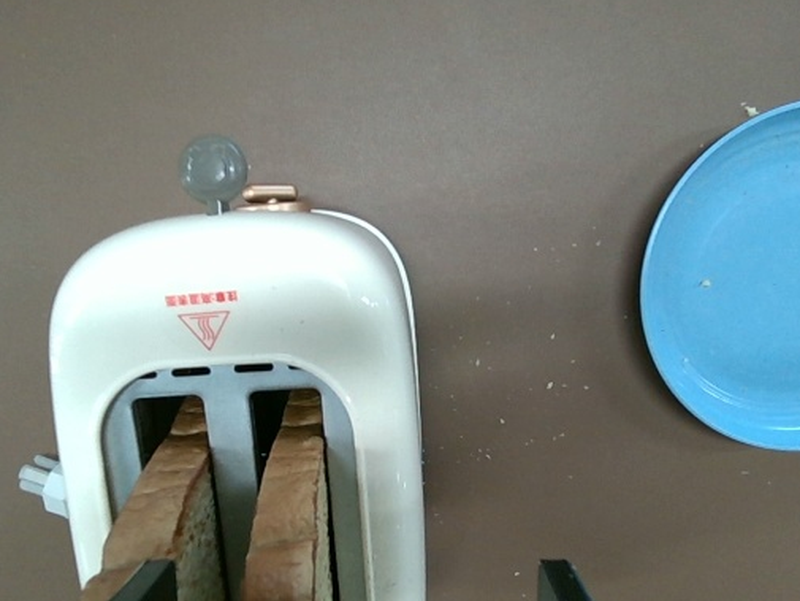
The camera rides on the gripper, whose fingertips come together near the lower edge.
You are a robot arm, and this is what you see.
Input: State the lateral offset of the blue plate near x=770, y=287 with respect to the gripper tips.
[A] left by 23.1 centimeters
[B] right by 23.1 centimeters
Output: B
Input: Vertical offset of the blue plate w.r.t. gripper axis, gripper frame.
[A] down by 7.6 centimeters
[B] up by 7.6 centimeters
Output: B
